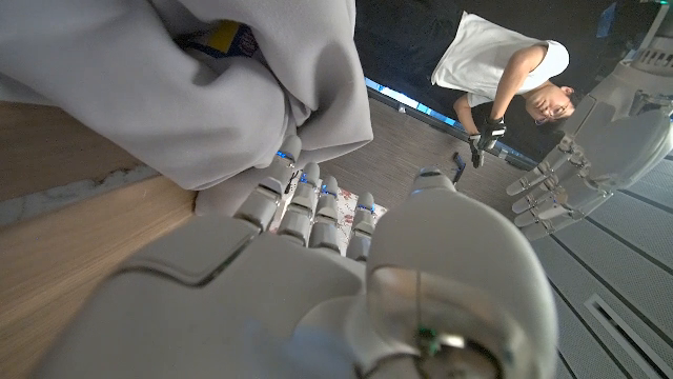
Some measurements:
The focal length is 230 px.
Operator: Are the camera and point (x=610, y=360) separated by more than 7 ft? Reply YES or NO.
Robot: NO
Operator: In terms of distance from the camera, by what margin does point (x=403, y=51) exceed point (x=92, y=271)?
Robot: 3.6 ft
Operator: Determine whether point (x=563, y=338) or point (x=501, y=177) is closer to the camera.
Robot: point (x=563, y=338)
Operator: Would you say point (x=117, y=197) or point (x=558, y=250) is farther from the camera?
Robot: point (x=558, y=250)
